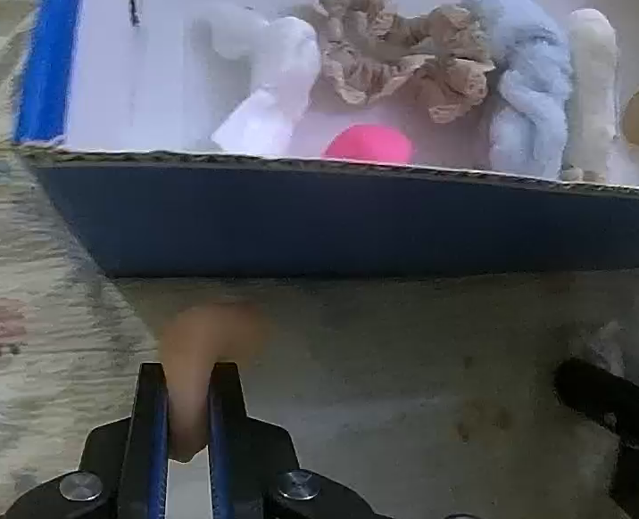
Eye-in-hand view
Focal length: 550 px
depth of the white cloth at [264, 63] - 8 inches
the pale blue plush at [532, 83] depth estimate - 7 inches
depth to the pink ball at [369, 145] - 7 inches
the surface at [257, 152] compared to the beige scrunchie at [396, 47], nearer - the surface at [257, 152]
